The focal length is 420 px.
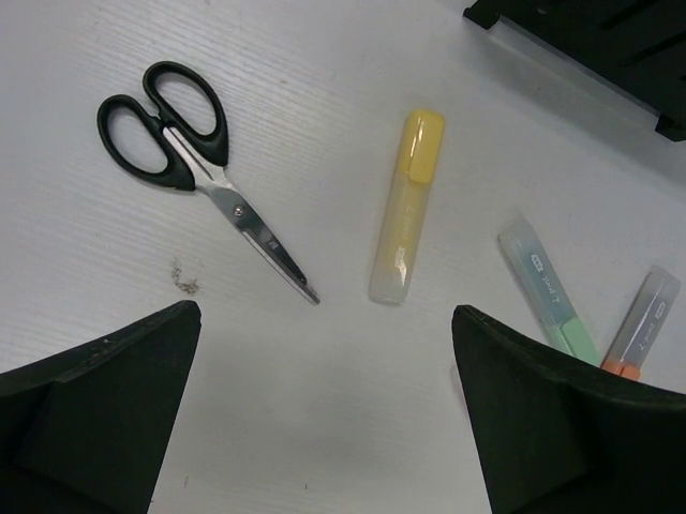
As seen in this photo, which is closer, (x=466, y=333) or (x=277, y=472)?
(x=466, y=333)

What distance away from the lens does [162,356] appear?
120mm

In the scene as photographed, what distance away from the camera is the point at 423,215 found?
25.9 cm

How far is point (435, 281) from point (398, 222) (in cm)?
4.8

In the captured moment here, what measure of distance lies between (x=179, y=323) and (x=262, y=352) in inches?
4.69

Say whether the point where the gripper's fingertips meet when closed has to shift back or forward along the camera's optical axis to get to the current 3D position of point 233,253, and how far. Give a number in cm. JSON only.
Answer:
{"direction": "forward", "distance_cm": 9.0}

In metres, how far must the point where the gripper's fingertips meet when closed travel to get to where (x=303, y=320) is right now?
0.105

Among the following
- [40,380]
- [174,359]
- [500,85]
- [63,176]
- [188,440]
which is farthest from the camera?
[500,85]

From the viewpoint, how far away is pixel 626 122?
0.294 m

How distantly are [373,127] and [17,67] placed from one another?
0.189m

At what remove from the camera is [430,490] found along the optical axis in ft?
0.914

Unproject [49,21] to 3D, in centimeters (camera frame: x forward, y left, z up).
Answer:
(21.2, 14.7, 12.4)

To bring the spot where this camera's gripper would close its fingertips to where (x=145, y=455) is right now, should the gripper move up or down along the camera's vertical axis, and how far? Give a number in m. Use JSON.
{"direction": "down", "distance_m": 0.034}

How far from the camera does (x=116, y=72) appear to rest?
22.0cm

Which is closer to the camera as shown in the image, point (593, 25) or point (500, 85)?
point (593, 25)

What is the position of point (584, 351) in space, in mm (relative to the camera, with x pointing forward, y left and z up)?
(280, -166, -60)

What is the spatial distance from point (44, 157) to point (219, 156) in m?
0.089

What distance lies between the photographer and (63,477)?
7.8 cm

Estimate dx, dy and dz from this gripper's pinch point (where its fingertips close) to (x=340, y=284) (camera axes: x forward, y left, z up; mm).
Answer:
(106, -7, 4)

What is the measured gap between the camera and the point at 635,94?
10.65 inches

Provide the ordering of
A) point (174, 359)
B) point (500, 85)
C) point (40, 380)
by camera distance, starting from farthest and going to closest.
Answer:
point (500, 85)
point (174, 359)
point (40, 380)

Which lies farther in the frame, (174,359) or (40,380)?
(174,359)

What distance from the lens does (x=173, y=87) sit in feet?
0.740

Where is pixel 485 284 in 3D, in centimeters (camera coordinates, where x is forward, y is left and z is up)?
(27.7, -9.7, -1.4)

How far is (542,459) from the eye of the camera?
0.275ft

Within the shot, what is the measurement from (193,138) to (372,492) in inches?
9.51

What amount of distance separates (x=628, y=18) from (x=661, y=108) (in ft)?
0.286
